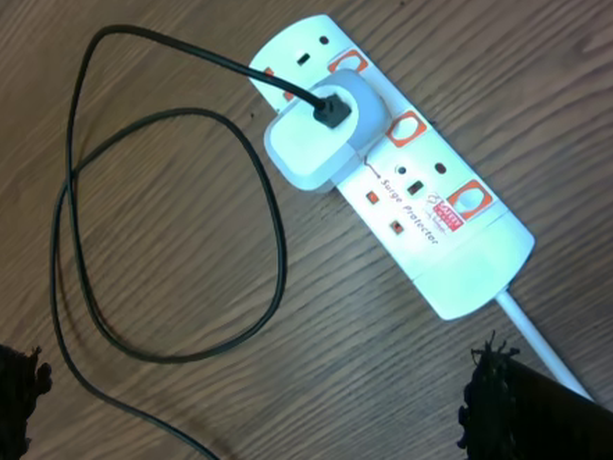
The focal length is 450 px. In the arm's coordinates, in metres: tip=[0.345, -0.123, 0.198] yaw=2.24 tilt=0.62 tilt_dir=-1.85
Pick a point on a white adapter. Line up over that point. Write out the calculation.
White adapter: pixel (456, 239)
Where the gripper would land: (384, 282)
Error right in the image: about 0.043 m
Error up in the image: about 0.029 m
Image right, in the arm's axes = (cos(yaw), sin(yaw)) = (cos(2.24), sin(2.24)) = (-0.620, 0.784)
Image up, in the arm's axes = (-sin(yaw), cos(yaw)) = (-0.784, -0.620)
Move = error right * image right + error up * image up = 0.043 * (-0.620, 0.784) + 0.029 * (-0.784, -0.620) = (-0.049, 0.016) m
Target = tip + move = (0.345, -0.123) + (-0.049, 0.016) = (0.296, -0.107) m
Distance to move = sqrt((-0.049)^2 + 0.016^2) = 0.052 m
Lined up to begin with (within 0.02 m)? 0.052 >= 0.02, so no
